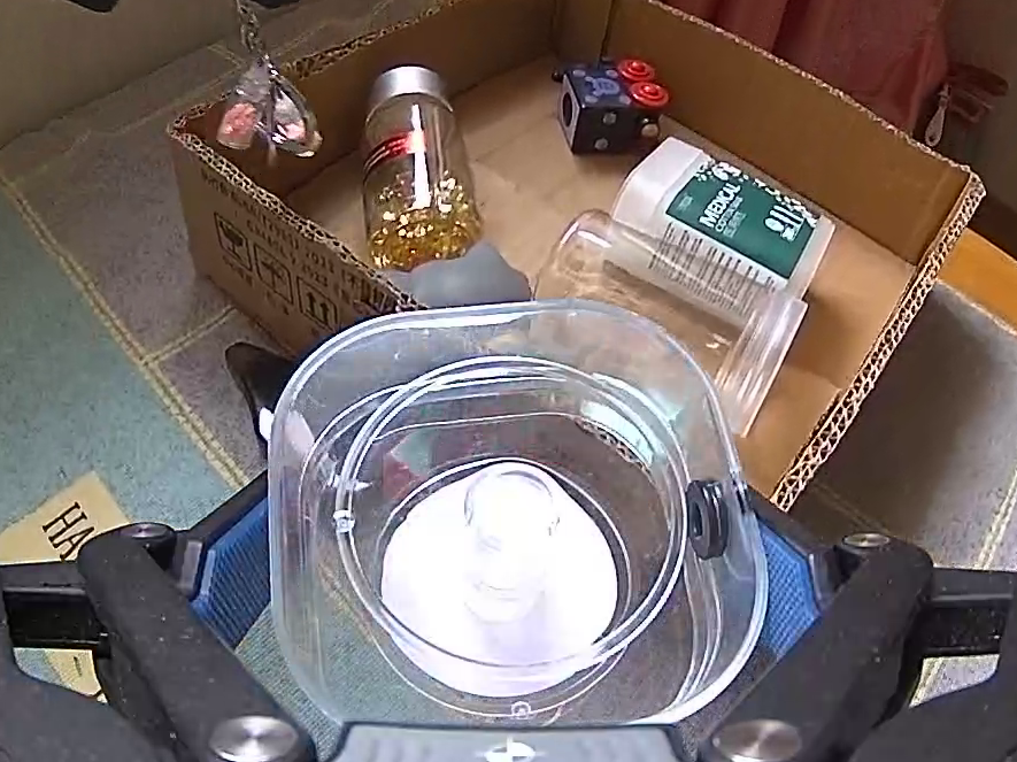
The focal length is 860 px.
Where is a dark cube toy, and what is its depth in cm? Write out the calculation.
Position in the image: (608, 99)
Edges: (560, 106), (667, 106)
Span in the image = 667 − 560 = 107 px
Physical span ≈ 5.3 cm
Distance = focal length × physical span / span in the image = 860 × 5.3 / 107 = 42.6 cm
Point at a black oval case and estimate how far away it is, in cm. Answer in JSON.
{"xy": [257, 375], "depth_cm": 31.3}
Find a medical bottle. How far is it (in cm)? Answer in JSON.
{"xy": [723, 220], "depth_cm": 32.5}
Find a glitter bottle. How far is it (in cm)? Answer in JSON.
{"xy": [418, 185], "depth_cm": 32.6}
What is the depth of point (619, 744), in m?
0.057
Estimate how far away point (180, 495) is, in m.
0.286
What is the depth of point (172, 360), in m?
0.327
